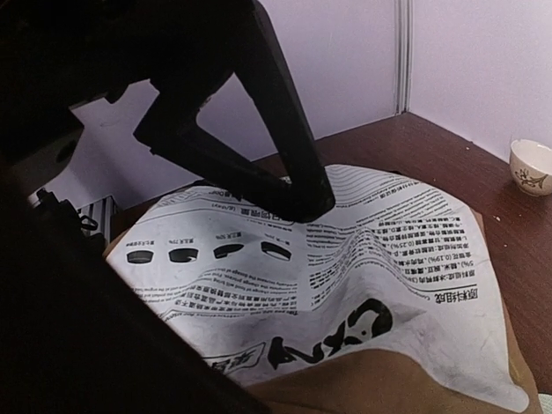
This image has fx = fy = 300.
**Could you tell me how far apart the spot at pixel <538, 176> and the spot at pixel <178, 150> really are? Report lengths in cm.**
49.9

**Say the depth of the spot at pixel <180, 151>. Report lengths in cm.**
10.0

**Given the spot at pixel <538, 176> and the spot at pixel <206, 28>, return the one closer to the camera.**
spot at pixel <206, 28>

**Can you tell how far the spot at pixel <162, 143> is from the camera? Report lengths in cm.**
9.9

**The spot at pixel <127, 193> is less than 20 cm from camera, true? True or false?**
False.

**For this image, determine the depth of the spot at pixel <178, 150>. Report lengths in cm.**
10.0

